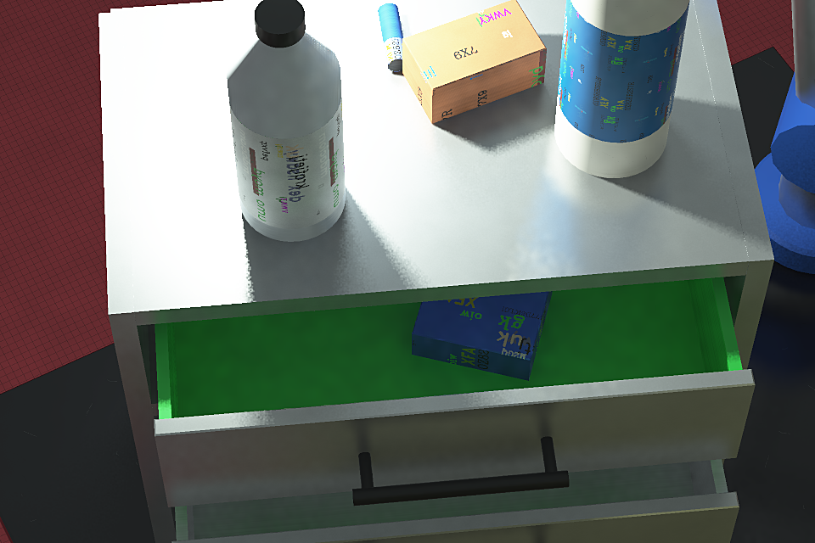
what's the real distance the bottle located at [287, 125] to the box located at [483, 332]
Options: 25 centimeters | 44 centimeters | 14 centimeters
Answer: 25 centimeters
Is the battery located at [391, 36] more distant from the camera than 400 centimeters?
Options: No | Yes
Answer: No
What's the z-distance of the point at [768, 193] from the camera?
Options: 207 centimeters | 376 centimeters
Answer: 207 centimeters
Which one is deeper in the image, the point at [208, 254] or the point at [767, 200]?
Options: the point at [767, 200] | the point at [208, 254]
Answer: the point at [767, 200]
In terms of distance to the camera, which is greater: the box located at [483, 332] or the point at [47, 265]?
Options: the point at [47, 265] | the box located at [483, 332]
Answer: the point at [47, 265]
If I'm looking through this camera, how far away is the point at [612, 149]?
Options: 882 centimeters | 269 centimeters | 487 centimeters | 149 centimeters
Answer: 149 centimeters
